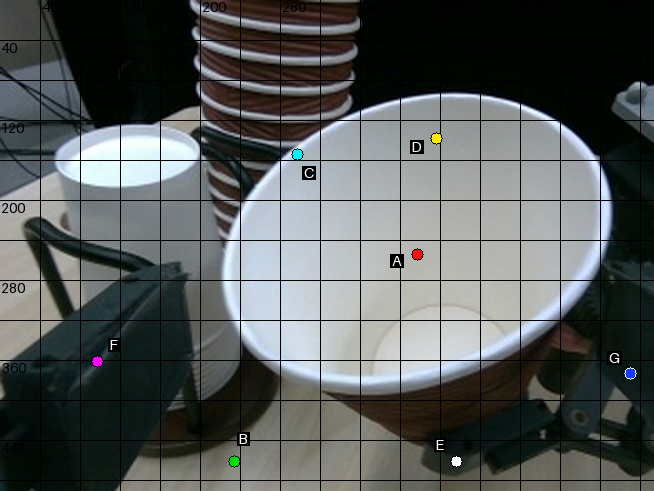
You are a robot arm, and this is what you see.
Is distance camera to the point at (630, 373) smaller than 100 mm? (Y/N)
Y.
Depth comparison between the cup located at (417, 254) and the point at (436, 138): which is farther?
The cup located at (417, 254).
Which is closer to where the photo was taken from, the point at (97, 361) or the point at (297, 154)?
The point at (97, 361).
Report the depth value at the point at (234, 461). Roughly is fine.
234 mm.
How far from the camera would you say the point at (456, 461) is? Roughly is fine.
126 mm.
